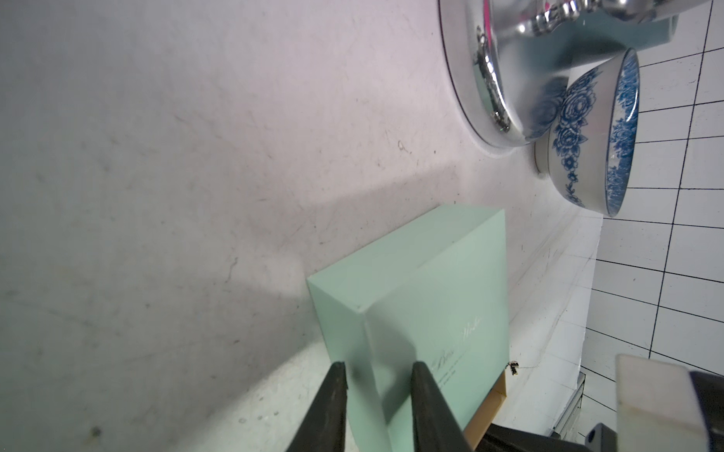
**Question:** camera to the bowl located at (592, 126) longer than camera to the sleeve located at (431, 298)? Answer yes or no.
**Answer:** Yes

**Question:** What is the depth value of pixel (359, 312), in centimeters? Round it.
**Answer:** 8 cm

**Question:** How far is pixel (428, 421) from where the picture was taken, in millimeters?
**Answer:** 67 mm

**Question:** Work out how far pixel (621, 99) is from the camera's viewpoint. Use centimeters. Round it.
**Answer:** 23 cm

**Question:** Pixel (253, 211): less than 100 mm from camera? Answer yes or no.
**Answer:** Yes

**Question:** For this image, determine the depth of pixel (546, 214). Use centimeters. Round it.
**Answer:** 28 cm

